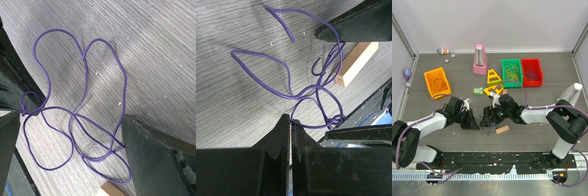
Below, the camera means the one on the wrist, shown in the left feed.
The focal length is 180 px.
L/R offset to the small knot at (25, 108) from the tips? Answer: 0.041 metres left
Compute the distance along the gripper's forward axis from the finger tips to the small knot at (25, 108). Answer: 0.016 metres
